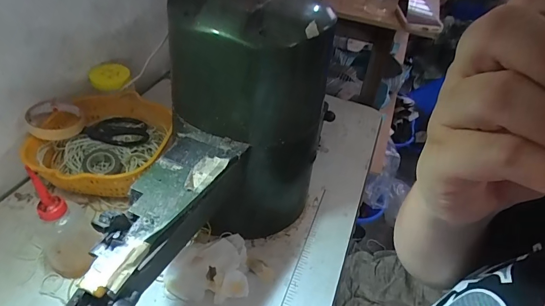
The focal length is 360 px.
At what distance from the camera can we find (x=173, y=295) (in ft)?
1.547

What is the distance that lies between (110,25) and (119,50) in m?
0.054

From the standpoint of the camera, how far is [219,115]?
0.421 metres

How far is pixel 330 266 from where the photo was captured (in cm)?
54.4

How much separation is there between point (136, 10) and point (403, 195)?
125.9 centimetres

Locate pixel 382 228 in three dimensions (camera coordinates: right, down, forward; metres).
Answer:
(0.454, 0.313, 1.493)

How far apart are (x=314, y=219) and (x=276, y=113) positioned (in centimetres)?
24.7

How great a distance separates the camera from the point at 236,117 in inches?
16.49

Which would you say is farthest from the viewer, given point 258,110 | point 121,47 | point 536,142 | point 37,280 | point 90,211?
point 121,47

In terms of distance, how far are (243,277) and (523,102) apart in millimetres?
442

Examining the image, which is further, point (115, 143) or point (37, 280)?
point (115, 143)

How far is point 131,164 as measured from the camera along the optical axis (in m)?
0.586

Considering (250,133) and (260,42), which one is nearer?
(260,42)

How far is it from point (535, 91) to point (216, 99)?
0.331 meters

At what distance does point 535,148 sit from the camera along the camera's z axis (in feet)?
0.395

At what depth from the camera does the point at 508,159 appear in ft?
0.415

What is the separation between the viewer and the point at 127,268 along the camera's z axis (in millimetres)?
309

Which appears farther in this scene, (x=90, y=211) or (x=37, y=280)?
(x=90, y=211)

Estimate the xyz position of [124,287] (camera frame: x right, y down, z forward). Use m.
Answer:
(-0.125, 0.113, 0.304)

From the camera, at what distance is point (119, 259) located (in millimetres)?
306

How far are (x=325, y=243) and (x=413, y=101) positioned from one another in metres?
1.446

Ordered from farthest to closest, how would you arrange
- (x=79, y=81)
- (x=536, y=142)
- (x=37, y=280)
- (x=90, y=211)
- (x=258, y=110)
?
(x=79, y=81), (x=90, y=211), (x=37, y=280), (x=258, y=110), (x=536, y=142)

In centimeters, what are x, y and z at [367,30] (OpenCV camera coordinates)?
(20.1, -26.1, 76.8)
